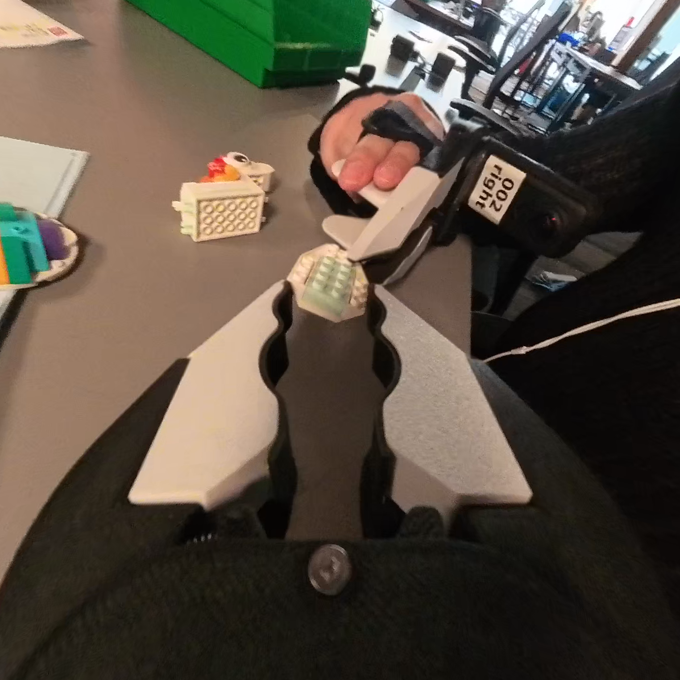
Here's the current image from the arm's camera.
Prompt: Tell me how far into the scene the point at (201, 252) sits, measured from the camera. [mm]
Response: 233 mm

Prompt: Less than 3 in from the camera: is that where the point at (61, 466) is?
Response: No

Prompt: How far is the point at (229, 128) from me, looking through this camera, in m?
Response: 0.344 m

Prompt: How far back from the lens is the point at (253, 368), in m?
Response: 0.091 m

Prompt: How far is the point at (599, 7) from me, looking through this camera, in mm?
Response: 4353 mm

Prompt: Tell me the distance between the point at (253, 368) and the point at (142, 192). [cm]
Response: 22.7 cm

